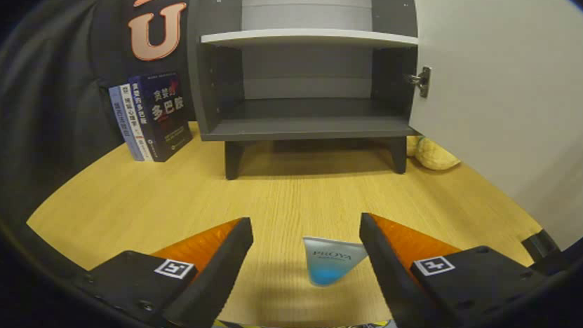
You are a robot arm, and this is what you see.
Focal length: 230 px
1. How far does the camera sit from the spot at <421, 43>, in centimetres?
Close to 34.0 centimetres.
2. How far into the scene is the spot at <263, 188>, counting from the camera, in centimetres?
Around 45.6 centimetres.
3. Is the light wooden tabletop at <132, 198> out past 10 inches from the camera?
Yes.
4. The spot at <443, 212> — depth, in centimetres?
Estimated at 35.0 centimetres.
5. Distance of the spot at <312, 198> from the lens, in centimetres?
42.3 centimetres from the camera.
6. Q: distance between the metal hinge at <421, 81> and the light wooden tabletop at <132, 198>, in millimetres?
About 659 millimetres apart.
